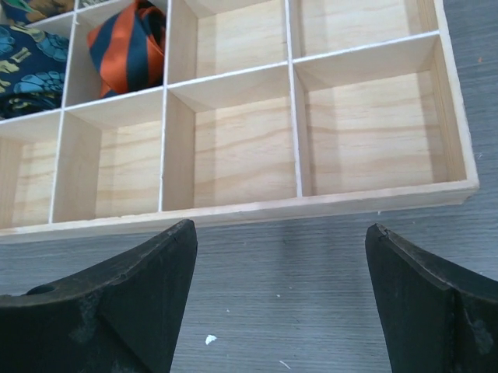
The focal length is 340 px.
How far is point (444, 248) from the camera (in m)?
0.243
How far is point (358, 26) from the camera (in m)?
0.296
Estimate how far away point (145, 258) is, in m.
0.100
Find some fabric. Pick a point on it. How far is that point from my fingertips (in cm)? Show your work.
Where the fingertips would meet: at (280, 231), depth ≈ 14.9 cm
Fabric: at (127, 40), depth ≈ 29.0 cm
Ahead = object depth − fingertip depth = 29.0 − 14.9 = 14.1 cm
Right of the fingertips ≈ -13.6 cm
Down from the fingertips ≈ -14.9 cm
Straight-line distance = √(ahead² + right² + down²) = √(14.1² + (-13.6)² + (-14.9)²) = 24.6 cm
